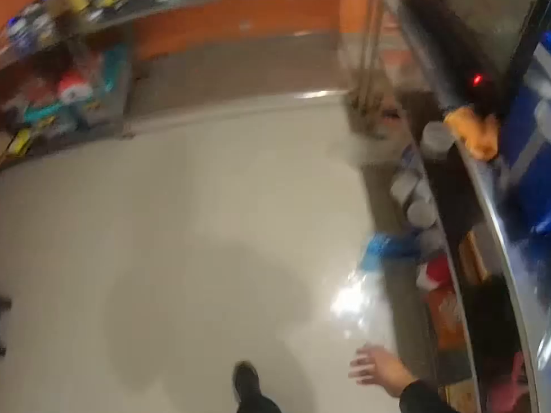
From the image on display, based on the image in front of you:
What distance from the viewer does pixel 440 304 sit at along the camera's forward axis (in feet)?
4.187

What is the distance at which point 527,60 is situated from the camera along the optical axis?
0.584 meters

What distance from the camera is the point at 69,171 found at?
1916 millimetres

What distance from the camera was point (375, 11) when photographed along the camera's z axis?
139.9cm

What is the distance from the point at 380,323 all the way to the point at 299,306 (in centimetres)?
43.7

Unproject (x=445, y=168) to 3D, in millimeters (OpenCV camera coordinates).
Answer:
(595, -143, 1111)

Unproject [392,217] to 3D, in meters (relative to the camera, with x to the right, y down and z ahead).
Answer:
(0.546, 0.046, 1.553)

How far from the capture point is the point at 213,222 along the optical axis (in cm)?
196.5

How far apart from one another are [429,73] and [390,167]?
0.688 metres

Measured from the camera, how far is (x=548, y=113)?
0.521 metres

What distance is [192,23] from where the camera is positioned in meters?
1.768

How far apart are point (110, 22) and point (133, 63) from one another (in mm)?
334

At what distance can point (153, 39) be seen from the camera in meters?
1.734

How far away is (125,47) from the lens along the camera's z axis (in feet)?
5.500

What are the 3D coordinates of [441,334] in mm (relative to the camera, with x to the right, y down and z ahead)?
(695, 534, 1258)

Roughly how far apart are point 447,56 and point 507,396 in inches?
43.01
